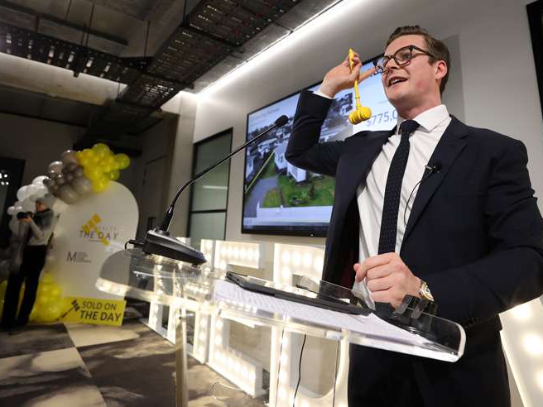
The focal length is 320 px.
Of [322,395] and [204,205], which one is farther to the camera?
[204,205]

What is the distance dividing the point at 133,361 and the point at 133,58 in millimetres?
3336

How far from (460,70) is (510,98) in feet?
1.28

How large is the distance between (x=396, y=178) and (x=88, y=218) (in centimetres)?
453

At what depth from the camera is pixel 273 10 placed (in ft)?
9.24

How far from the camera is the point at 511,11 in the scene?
1946 mm

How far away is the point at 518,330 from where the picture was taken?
1.33 metres

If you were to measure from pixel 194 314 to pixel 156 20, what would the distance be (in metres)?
3.56

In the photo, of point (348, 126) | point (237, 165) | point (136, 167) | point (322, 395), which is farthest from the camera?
point (136, 167)

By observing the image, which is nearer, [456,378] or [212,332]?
[456,378]

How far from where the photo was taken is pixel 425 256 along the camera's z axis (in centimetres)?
79

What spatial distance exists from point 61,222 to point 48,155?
13.3ft

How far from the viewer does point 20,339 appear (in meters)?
3.53

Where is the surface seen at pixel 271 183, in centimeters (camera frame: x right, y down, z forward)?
(1, -22, 350)

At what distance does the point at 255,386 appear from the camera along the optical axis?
2387 mm

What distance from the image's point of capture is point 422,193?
0.81 m

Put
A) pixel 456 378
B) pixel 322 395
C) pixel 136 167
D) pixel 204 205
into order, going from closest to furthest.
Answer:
pixel 456 378
pixel 322 395
pixel 204 205
pixel 136 167

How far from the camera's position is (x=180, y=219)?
534cm

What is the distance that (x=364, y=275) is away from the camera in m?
0.65

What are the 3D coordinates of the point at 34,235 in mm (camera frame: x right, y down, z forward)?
(-2778, 375, 3879)

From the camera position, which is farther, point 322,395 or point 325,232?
point 325,232

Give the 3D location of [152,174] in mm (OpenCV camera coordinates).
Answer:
(-2686, -666, 7390)

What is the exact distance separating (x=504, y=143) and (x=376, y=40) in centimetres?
232
